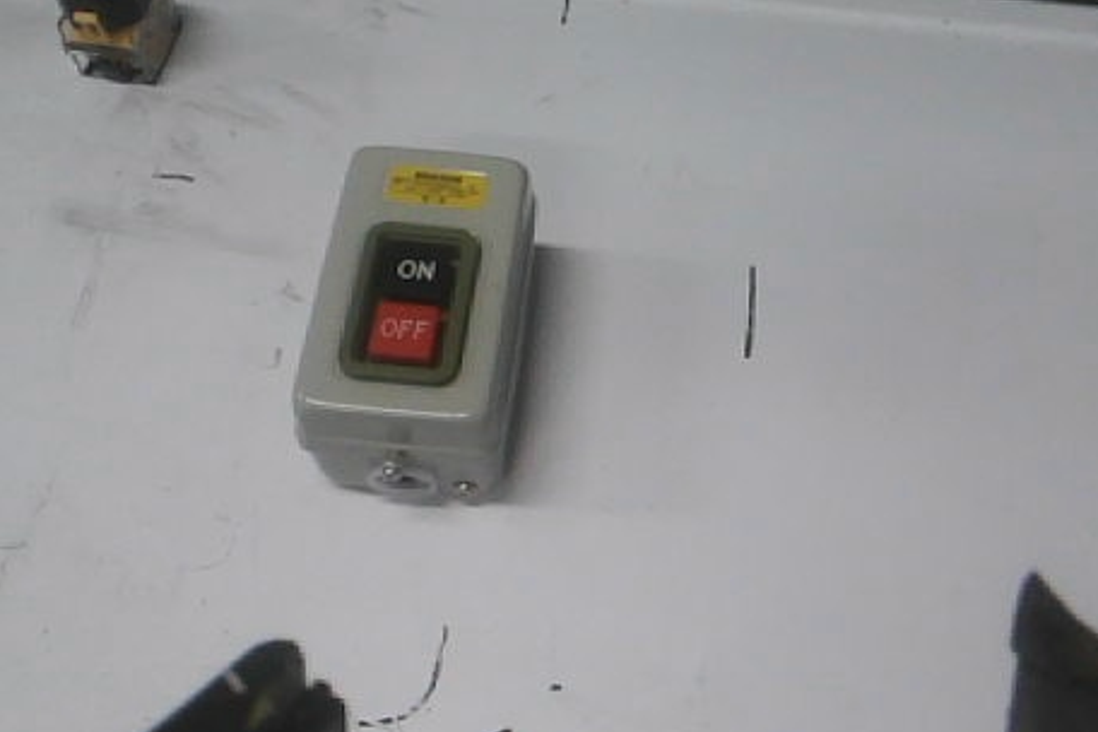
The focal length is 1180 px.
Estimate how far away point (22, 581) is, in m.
0.344
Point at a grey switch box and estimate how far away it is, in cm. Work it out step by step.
Pixel: (415, 338)
Opposite edges: (392, 498), (435, 151)
Apparent size = sqrt((435 - 392)**2 + (498 - 151)**2) = 350 px
Actual size ~ 10.6 cm
Distance from the camera = focal length * actual size / apparent size = 1180 * 10.6 / 350 = 35.7 cm
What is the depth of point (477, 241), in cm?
34.7
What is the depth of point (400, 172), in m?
0.360
